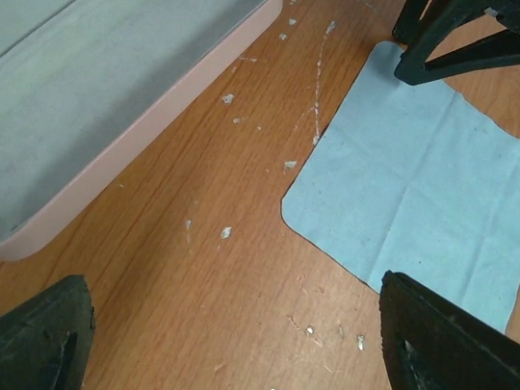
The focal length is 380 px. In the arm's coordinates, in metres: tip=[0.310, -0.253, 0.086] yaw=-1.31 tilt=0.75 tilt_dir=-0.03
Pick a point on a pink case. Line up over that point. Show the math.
Pink case: at (55, 216)
Spot straight below the gripper: (189, 286)
Gap right in the image: about -0.051 m
Gap up in the image: about 0.024 m
Image right, in the arm's axes = (cos(yaw), sin(yaw)) = (cos(-1.31), sin(-1.31)) = (0.258, -0.966)
Image up, in the arm's axes = (-sin(yaw), cos(yaw)) = (0.966, 0.258)
Move = gap right * image right + gap up * image up = -0.051 * (0.258, -0.966) + 0.024 * (0.966, 0.258) = (0.010, 0.055) m
Target = tip + move = (0.310, -0.253) + (0.010, 0.055) = (0.320, -0.198) m
Distance to move = sqrt(0.010^2 + 0.055^2) = 0.056 m
Already lined up (within 0.02 m)? 0.056 >= 0.02, so no
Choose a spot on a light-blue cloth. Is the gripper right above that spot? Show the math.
Light-blue cloth: at (415, 187)
Spot straight below the gripper: (189, 286)
Gap right in the image: about 0.125 m
Gap up in the image: about 0.050 m
Image right, in the arm's axes = (cos(yaw), sin(yaw)) = (cos(-1.31), sin(-1.31)) = (0.258, -0.966)
Image up, in the arm's axes = (-sin(yaw), cos(yaw)) = (0.966, 0.258)
Move = gap right * image right + gap up * image up = 0.125 * (0.258, -0.966) + 0.050 * (0.966, 0.258) = (0.081, -0.108) m
Target = tip + move = (0.310, -0.253) + (0.081, -0.108) = (0.391, -0.361) m
Distance to move = sqrt(0.081^2 + (-0.108)^2) = 0.135 m
Lined up (within 0.02 m)? 0.135 >= 0.02, so no
